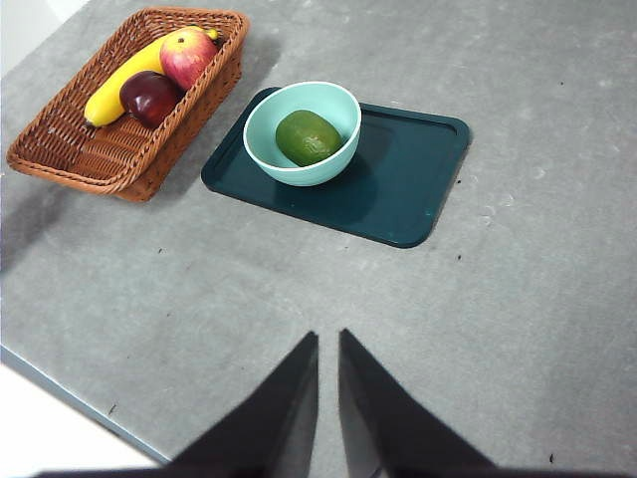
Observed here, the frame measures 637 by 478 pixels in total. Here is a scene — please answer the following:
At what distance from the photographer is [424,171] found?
45.4cm

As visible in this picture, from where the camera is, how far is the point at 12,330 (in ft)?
1.492

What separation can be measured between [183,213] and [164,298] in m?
0.102

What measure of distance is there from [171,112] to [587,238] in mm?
455

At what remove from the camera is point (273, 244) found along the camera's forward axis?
44.7 centimetres

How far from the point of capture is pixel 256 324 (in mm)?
404

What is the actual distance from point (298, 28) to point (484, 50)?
0.849 feet

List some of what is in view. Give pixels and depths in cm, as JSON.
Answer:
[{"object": "dark tray", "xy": [417, 189], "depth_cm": 44.4}, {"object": "teal bowl", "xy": [261, 148], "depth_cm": 46.0}, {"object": "avocado", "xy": [310, 138], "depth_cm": 43.8}]

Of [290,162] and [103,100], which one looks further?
[103,100]

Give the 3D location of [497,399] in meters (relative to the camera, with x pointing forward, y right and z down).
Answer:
(0.333, 0.126, 0.120)

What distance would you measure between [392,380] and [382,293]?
306 millimetres

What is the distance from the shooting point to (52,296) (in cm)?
46.8

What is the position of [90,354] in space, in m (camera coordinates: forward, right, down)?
(0.422, -0.221, 0.109)

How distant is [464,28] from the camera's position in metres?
0.563

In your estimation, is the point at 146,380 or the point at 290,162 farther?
the point at 290,162

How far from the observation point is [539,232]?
15.65 inches

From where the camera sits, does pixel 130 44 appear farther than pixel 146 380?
Yes

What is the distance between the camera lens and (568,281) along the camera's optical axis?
36.9cm
